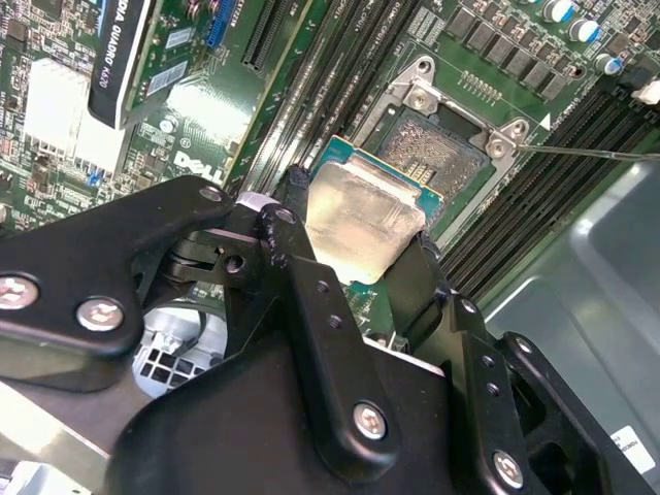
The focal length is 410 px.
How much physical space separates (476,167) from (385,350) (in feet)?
0.47

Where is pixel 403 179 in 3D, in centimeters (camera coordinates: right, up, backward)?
(2.6, 2.3, -14.1)

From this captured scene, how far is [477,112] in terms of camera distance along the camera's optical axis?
0.19 metres

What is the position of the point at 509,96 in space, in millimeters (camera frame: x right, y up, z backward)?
(84, 69, -187)

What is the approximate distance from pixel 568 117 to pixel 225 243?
176 millimetres

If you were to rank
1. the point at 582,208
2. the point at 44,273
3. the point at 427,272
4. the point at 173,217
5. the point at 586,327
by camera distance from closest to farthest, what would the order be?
1. the point at 44,273
2. the point at 173,217
3. the point at 427,272
4. the point at 586,327
5. the point at 582,208

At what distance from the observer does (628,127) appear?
0.621ft

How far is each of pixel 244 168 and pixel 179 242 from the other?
4.22 inches

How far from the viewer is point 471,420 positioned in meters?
0.07

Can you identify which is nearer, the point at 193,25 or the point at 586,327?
the point at 193,25

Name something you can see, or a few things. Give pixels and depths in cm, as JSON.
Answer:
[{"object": "cpu", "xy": [363, 216], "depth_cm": 14.3}, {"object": "thin metal lever rod", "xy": [588, 152], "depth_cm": 19.5}]

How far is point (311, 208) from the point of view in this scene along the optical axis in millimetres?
142

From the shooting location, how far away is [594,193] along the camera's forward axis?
212 millimetres

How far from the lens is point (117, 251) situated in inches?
2.83

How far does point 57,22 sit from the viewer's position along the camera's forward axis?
17.6 centimetres

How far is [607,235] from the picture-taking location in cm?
20.5

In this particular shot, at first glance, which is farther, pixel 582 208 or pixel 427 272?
pixel 582 208

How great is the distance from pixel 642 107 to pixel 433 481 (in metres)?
0.19
